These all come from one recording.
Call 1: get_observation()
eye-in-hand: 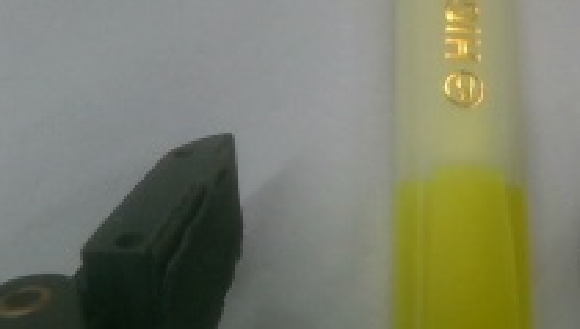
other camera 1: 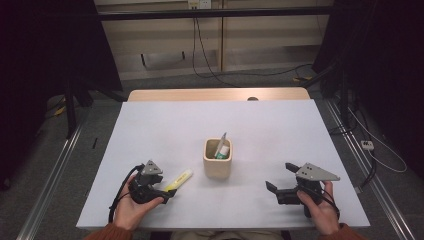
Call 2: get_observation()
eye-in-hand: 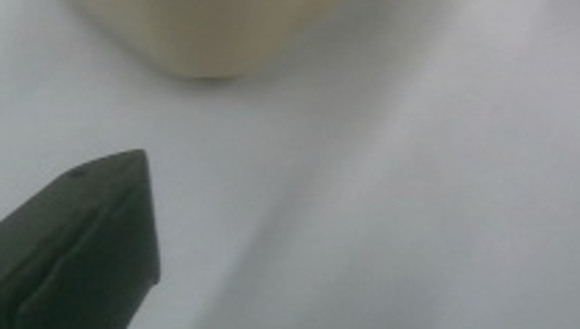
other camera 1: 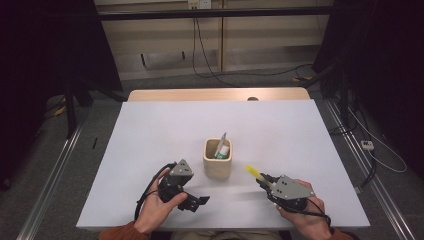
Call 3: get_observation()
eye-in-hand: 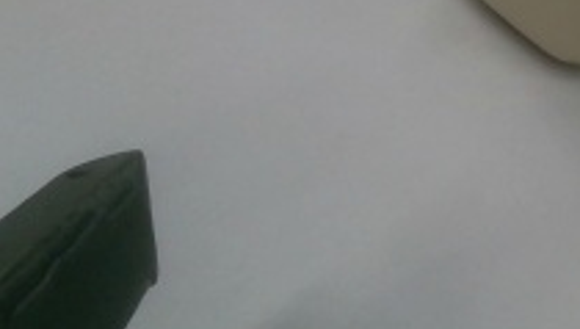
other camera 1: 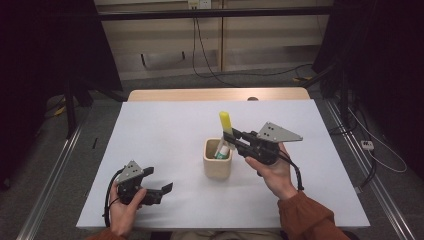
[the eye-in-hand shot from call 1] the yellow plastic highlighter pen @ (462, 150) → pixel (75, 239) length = 0.076 meters
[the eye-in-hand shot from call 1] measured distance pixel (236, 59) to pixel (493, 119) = 0.056 meters
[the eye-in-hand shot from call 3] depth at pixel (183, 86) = 0.189 meters
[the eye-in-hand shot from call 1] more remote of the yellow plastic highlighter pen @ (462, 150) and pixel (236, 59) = pixel (236, 59)
